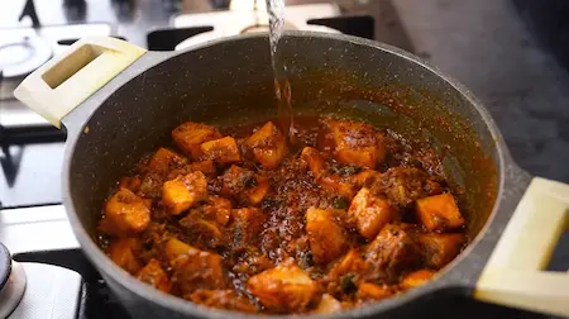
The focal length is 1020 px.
[request] Teleop here, how wide is the diced potato cube at pixel [283, 287] so I can set the jaws, in mm? Number only.
[reply] 28
[request] Say the depth of the diced potato cube at pixel [283, 287]. (in mm) Number only.
[reply] 575
[request] Tell me the actual length of the diced potato cube at pixel [283, 287]. (in mm) Number only.
[reply] 40
[request] How much distance lies between the diced potato cube at pixel [283, 287] and the pot handle at pixel [75, 76], point to point, in mm? Number only.
[reply] 189
